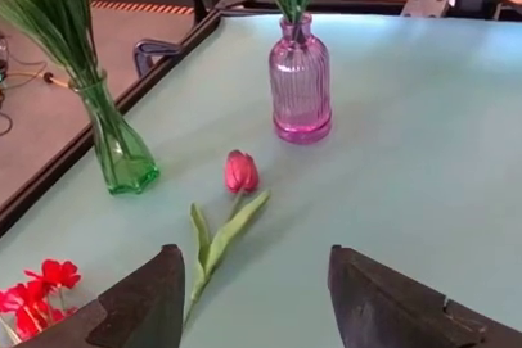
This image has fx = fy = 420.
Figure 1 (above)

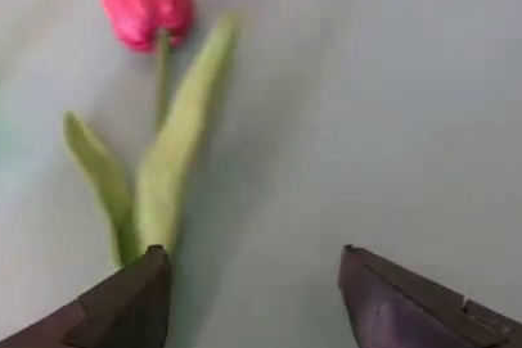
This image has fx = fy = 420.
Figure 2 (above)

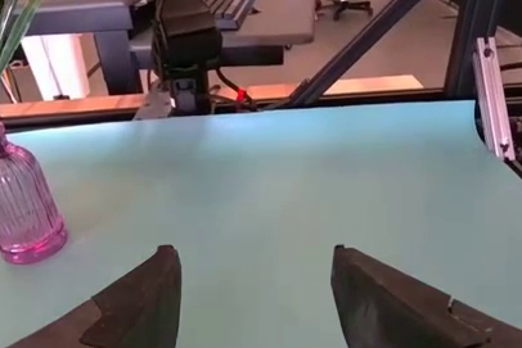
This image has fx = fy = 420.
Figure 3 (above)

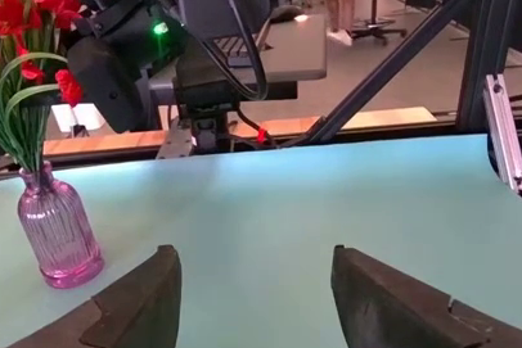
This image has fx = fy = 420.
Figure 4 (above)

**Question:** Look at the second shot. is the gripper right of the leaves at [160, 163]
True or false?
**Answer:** true

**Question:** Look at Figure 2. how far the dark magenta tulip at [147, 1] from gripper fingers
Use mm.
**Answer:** 105 mm

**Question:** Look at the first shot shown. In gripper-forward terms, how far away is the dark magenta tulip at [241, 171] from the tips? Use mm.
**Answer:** 294 mm

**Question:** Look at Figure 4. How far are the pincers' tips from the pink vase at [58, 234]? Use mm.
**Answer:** 335 mm

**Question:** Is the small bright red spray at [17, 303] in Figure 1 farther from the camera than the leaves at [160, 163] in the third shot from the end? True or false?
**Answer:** true

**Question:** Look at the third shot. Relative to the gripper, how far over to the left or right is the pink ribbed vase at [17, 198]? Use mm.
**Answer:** 194 mm to the left

